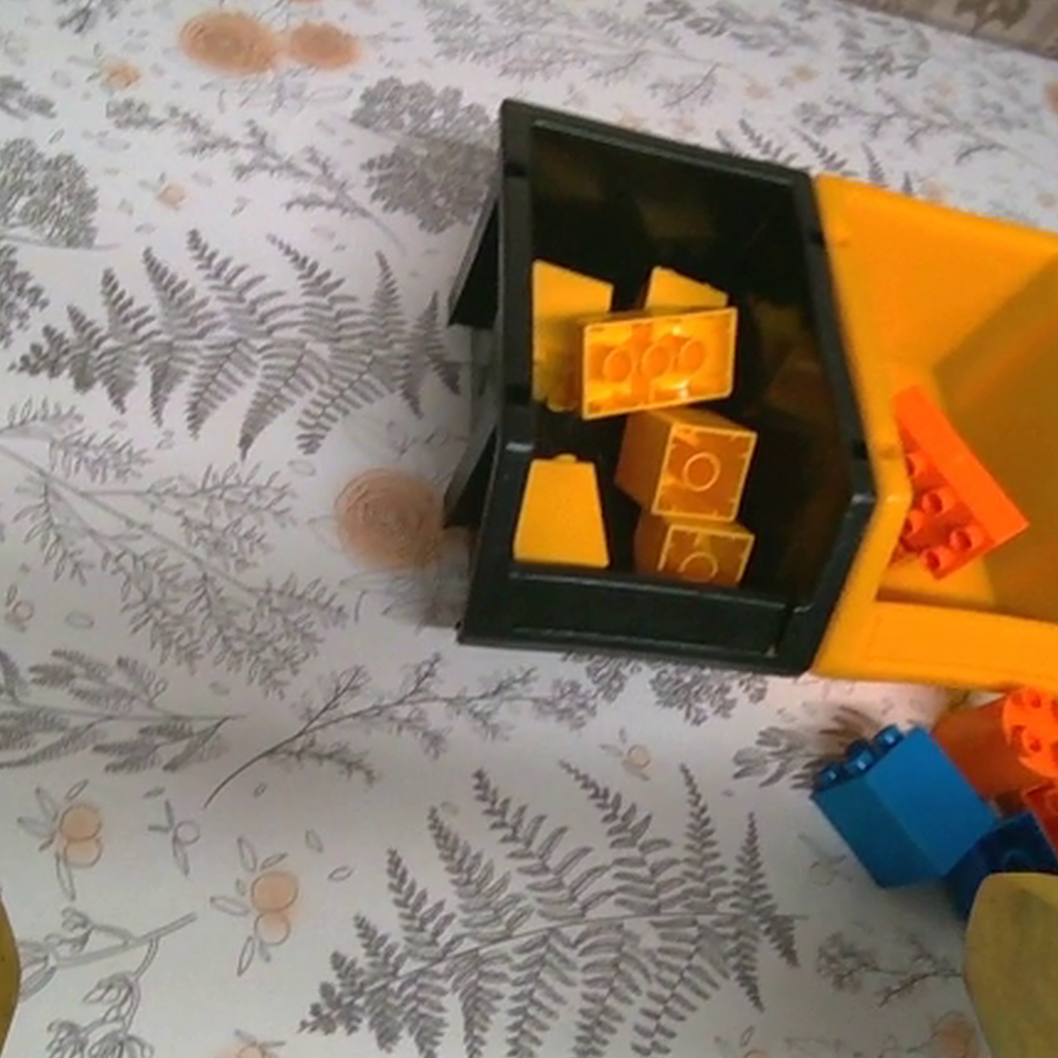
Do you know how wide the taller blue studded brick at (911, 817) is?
About 4.3 cm.
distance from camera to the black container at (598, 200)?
About 35.3 cm.
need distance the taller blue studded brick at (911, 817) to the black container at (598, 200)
About 23.9 cm.
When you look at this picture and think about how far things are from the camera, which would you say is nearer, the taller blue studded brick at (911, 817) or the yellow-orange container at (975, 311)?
The taller blue studded brick.
